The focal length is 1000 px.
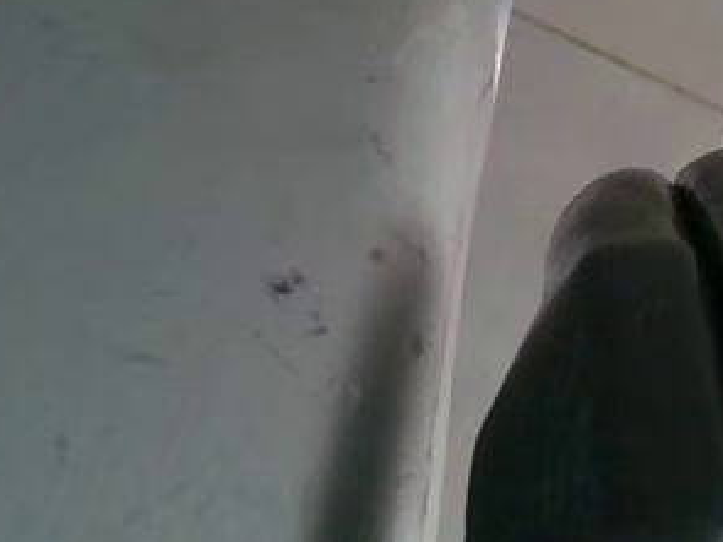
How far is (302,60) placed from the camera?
0.359 ft

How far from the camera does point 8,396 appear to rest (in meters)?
0.074

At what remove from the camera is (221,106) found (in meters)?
0.100

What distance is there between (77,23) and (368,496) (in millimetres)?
63

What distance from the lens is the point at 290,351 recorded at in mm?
79

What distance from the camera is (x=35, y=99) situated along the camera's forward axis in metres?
0.098

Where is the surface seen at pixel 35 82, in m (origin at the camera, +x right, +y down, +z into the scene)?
(-0.031, -0.018, 0.100)

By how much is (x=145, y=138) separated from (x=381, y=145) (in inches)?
0.92

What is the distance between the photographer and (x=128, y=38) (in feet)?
0.354

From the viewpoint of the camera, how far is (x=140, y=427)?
0.238 ft

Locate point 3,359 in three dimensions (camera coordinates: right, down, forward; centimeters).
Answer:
(-2.5, 0.6, 7.5)

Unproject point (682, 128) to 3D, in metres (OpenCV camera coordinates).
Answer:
(0.146, -0.064, 0.435)

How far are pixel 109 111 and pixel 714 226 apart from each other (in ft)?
0.187

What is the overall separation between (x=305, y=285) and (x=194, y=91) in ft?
0.091

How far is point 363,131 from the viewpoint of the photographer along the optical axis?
0.340 ft

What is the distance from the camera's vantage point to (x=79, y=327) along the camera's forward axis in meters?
0.078
